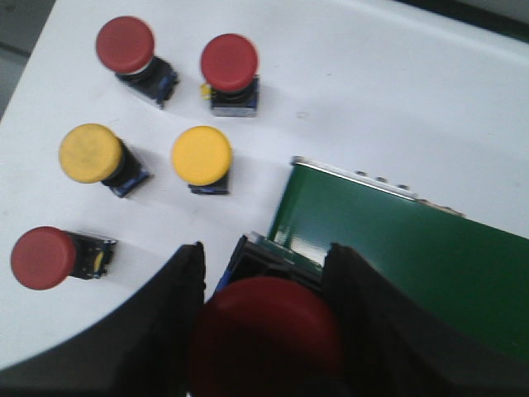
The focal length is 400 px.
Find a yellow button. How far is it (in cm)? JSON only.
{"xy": [201, 150], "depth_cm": 25.4}
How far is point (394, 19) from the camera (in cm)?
34.2
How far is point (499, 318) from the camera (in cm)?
24.5
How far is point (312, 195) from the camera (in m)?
0.26
